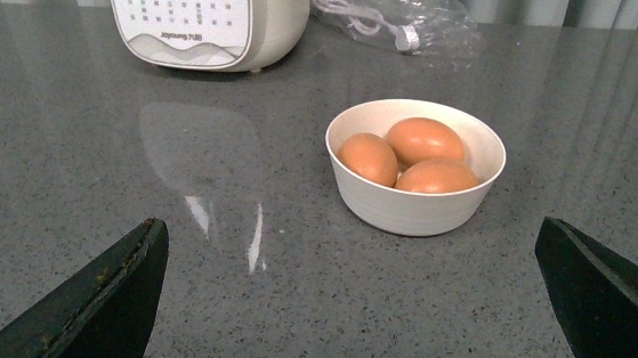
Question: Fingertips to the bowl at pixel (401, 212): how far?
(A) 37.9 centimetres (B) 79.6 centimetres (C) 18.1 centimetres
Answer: (C) 18.1 centimetres

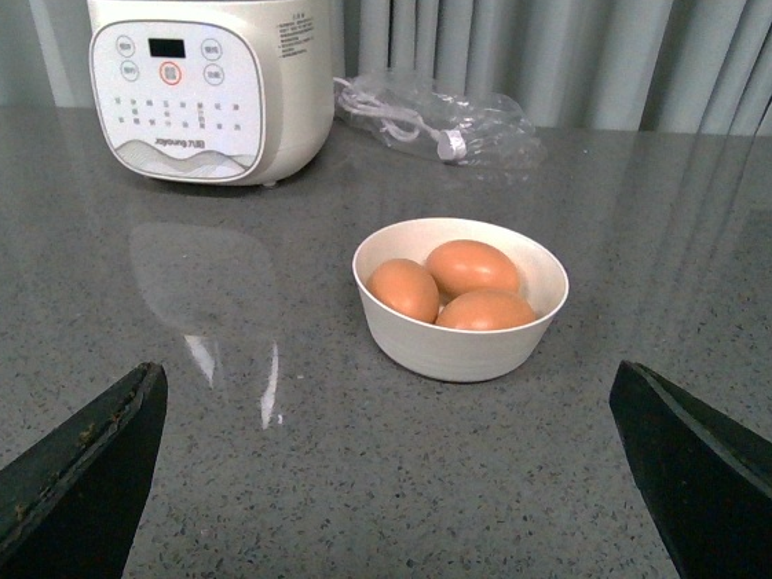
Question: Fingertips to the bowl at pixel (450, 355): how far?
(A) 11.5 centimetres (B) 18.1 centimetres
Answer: (B) 18.1 centimetres

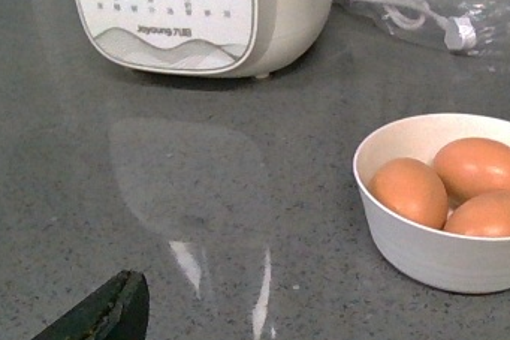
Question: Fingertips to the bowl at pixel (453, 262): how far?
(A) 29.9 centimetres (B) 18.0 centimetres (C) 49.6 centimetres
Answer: (B) 18.0 centimetres

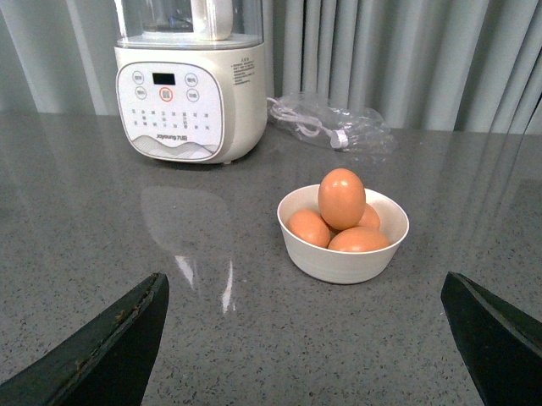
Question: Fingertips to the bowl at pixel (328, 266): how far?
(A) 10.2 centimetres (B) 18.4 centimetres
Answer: (B) 18.4 centimetres

